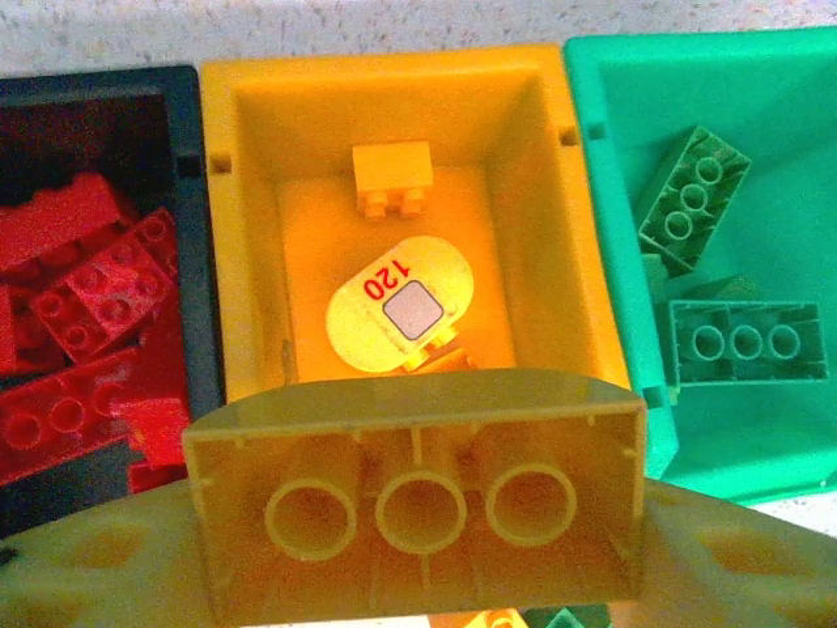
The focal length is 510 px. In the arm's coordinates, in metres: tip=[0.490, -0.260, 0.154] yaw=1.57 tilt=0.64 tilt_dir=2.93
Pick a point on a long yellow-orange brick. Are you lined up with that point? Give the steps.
Long yellow-orange brick: at (419, 432)
Where the gripper would land if lowered vertically: (425, 500)
Error right in the image ≈ -0.005 m
Error up in the image ≈ 0.014 m
Image right, in the arm's axes = (cos(yaw), sin(yaw)) = (cos(1.57), sin(1.57)) = (0.001, 1.000)
Image up, in the arm's axes = (-sin(yaw), cos(yaw)) = (-1.000, 0.001)
Move = error right × image right + error up × image up = -0.005 × (0.001, 1.000) + 0.014 × (-1.000, 0.001) = (-0.014, -0.005) m
Target = tip + move = (0.490, -0.260) + (-0.014, -0.005) = (0.476, -0.265) m
Distance to move = √((-0.014)² + (-0.005)²) = 0.015 m
Lined up (within 0.02 m)? 0.015 < 0.02, so yes
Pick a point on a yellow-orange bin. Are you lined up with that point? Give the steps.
Yellow-orange bin: at (392, 63)
Where the gripper would land if lowered vertically: (425, 500)
Error right in the image ≈ -0.003 m
Error up in the image ≈ 0.125 m
Image right, in the arm's axes = (cos(yaw), sin(yaw)) = (cos(1.57), sin(1.57)) = (0.001, 1.000)
Image up, in the arm's axes = (-sin(yaw), cos(yaw)) = (-1.000, 0.001)
Move = error right × image right + error up × image up = -0.003 × (0.001, 1.000) + 0.125 × (-1.000, 0.001) = (-0.125, -0.003) m
Target = tip + move = (0.490, -0.260) + (-0.125, -0.003) = (0.365, -0.263) m
Distance to move = √((-0.125)² + (-0.003)²) = 0.125 m
Lined up (within 0.02 m)? 0.125 ≥ 0.02, so no
